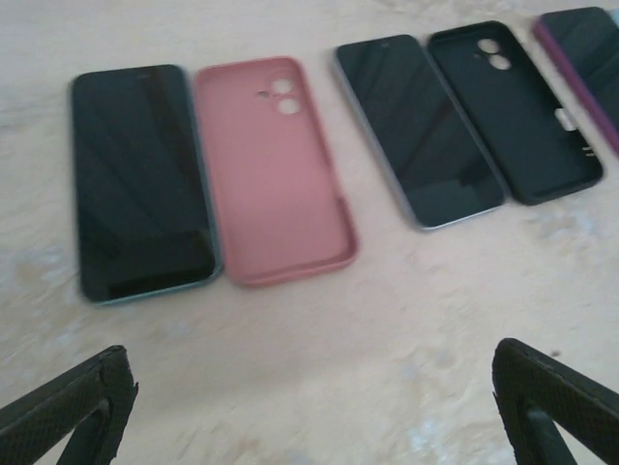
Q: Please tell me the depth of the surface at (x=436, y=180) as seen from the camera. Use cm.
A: About 23.6cm
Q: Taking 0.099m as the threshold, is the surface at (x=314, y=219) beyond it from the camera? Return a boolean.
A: True
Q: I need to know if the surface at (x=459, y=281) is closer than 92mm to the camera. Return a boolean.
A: False
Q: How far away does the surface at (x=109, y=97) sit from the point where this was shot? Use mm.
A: About 228mm
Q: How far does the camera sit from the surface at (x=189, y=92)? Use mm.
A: About 238mm
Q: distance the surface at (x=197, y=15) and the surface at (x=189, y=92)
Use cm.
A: About 8.3cm
